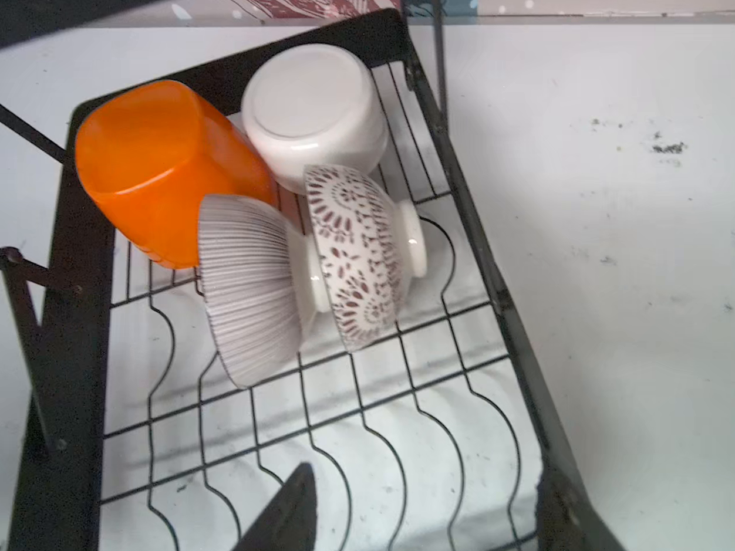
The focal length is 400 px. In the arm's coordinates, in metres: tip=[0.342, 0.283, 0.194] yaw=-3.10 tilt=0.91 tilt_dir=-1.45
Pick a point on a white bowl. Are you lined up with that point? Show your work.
White bowl: at (314, 118)
Spot straight below the gripper: (452, 465)
Gap right in the image ~ -0.087 m
Gap up in the image ~ 0.209 m
Image right, in the arm's axes = (cos(yaw), sin(yaw)) = (cos(-3.10), sin(-3.10)) = (-0.999, -0.042)
Image up, in the arm's axes = (-sin(yaw), cos(yaw)) = (0.042, -0.999)
Move = gap right * image right + gap up * image up = -0.087 * (-0.999, -0.042) + 0.209 * (0.042, -0.999) = (0.096, -0.205) m
New position = tip + move = (0.342, 0.283) + (0.096, -0.205) = (0.438, 0.078) m
Length of the move = sqrt(0.096**2 + (-0.205)**2) = 0.226 m
Lined up (within 0.02 m)? 0.226 >= 0.02, so no
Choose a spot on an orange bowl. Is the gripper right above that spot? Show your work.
Orange bowl: at (162, 152)
Spot straight below the gripper: (452, 465)
Gap right in the image ~ -0.174 m
Gap up in the image ~ 0.169 m
Image right, in the arm's axes = (cos(yaw), sin(yaw)) = (cos(-3.10), sin(-3.10)) = (-0.999, -0.042)
Image up, in the arm's axes = (-sin(yaw), cos(yaw)) = (0.042, -0.999)
Move = gap right * image right + gap up * image up = -0.174 * (-0.999, -0.042) + 0.169 * (0.042, -0.999) = (0.181, -0.162) m
New position = tip + move = (0.342, 0.283) + (0.181, -0.162) = (0.523, 0.121) m
Length of the move = sqrt(0.181**2 + (-0.162)**2) = 0.243 m
Lined up (within 0.02 m)? 0.243 >= 0.02, so no
